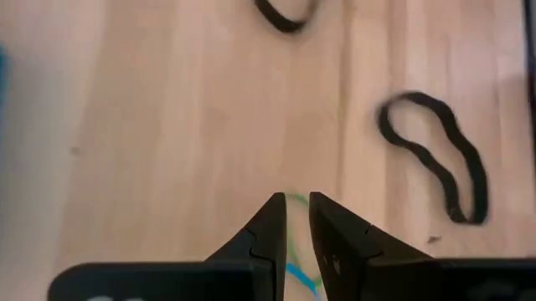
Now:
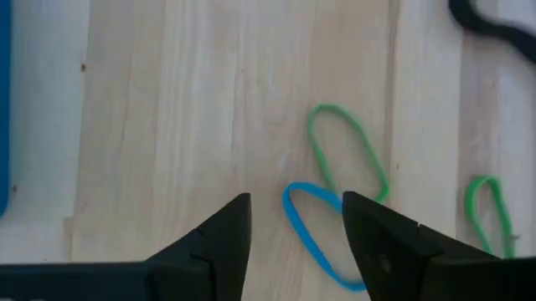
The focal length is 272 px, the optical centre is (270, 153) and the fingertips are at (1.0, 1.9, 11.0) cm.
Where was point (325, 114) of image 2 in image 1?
[290, 199]
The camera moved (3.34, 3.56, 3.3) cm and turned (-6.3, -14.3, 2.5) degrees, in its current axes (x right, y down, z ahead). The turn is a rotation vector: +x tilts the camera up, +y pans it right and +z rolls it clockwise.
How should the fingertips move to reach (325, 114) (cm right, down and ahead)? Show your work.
Match in image 1: (290, 199)
Lens distortion: small
With the camera's turn undone = (290, 199) rotated by (6.3, 14.3, -2.5) degrees = (362, 168)
Shift in y = 168 − 114 = 54 px
Pixels from centre = 168 − 153 = 15 px
Depth = (focal length × move down − pixels from centre × move ahead) ÷ shift = (272 × 3.56 − 15 × 3.3) ÷ 54 = (968.32 − 49.5) ÷ 54 = 918.82 ÷ 54 = 17.0 cm
Right of the camera = (x − centre x) × depth ÷ focal length = (325 − 270) × 17.0 ÷ 272 = 3.4 cm
Down from the camera = (y − centre y) × depth ÷ focal length = (114 − 153) × 17.0 ÷ 272 = -2.4 cm
From the fingertips = (right, down, depth) − fingertips = (3.4, -2.4, 17.0) − (1.0, 1.9, 11.0) = (2.4, -4.3, 6.0) cm
Between the fingers? no
